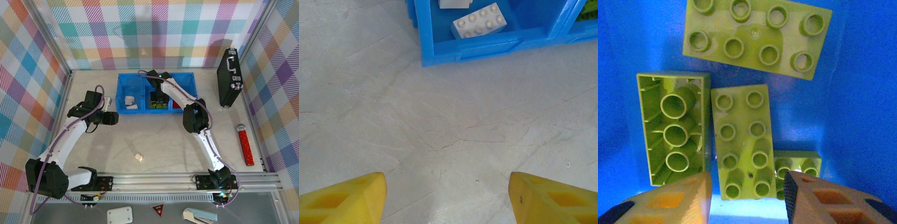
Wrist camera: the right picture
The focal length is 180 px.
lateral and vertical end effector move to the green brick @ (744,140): left by 2 mm, up by 11 mm
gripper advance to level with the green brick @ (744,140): 21 mm
